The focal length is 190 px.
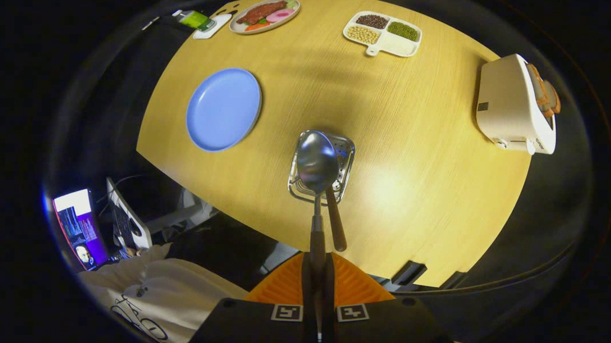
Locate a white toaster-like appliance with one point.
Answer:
[512,107]

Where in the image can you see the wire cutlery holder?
(345, 147)

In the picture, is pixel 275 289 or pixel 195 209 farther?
pixel 195 209

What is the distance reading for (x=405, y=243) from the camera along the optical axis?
1.019ft

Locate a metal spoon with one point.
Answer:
(318, 161)

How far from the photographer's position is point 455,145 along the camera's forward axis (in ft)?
0.89

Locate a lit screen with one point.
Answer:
(79, 227)

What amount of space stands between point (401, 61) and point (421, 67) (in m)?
0.04

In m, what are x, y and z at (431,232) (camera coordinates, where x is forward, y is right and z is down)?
(0.296, 0.253, 0.138)

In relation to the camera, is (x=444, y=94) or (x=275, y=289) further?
(x=444, y=94)

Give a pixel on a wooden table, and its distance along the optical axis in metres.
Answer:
[407, 159], 0.298 metres

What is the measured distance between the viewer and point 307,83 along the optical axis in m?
0.33

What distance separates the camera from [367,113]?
12.04 inches

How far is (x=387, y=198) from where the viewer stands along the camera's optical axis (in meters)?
0.31

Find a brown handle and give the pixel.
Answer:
(336, 225)

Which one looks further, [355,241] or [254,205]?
[254,205]

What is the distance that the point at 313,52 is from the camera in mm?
315

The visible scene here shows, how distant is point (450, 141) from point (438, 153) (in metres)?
0.04

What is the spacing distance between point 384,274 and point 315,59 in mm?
549

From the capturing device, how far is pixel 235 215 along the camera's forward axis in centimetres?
39.9

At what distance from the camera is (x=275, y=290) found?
0.265 ft

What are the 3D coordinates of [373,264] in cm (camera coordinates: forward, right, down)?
(33.0, 14.1, 22.5)

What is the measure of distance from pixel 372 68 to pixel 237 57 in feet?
1.04
